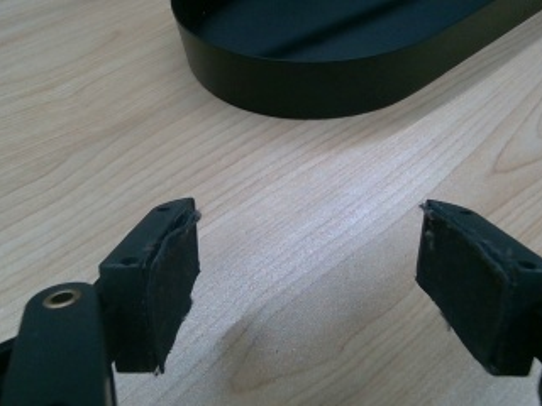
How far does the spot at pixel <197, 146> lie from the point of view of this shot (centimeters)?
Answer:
16.9 centimeters.
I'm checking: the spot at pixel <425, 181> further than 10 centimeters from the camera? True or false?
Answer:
True.
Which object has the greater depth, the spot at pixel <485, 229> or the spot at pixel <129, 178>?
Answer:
The spot at pixel <129, 178>.
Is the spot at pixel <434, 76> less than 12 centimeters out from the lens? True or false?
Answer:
False.
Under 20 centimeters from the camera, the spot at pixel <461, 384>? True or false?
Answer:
True.
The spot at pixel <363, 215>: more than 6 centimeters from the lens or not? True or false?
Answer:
True.
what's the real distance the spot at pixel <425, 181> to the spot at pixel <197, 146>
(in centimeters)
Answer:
10.0 centimeters.
